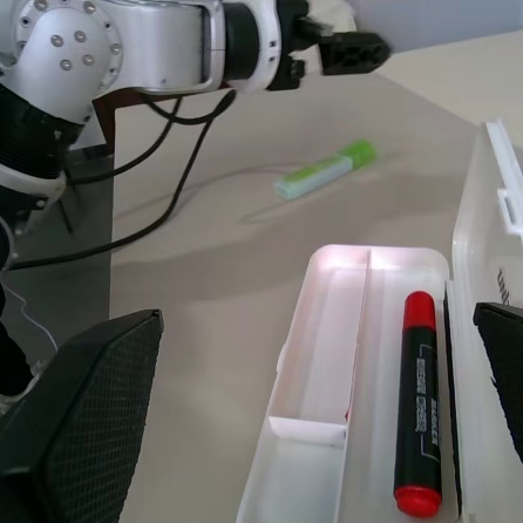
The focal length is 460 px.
| the marker at x=416, y=489 span across | 0.017 m |
